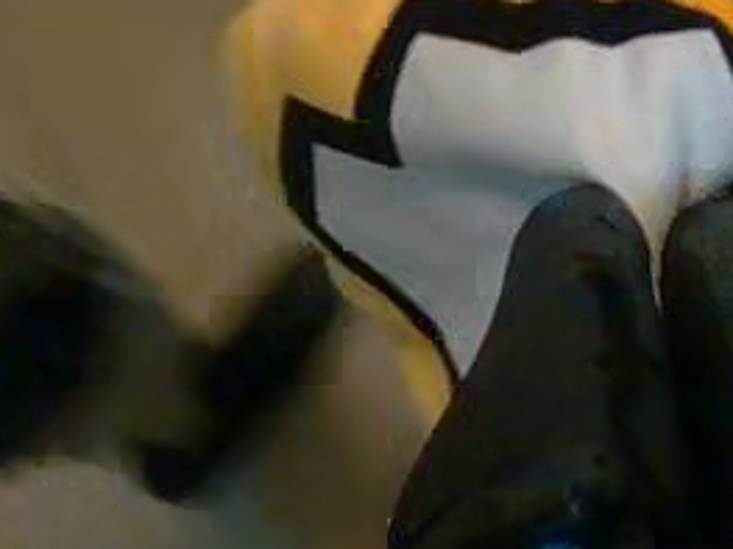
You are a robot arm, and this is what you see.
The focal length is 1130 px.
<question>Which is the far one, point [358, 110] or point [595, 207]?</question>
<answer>Point [358, 110].</answer>
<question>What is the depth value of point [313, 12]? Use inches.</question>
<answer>5.2 in.</answer>
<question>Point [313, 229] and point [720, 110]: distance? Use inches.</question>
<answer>2.5 in.</answer>
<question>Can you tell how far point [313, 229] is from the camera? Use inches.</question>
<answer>5.7 in.</answer>
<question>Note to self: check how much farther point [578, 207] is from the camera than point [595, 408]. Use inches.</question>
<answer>1.0 in.</answer>
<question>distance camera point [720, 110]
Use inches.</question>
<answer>3.8 in.</answer>
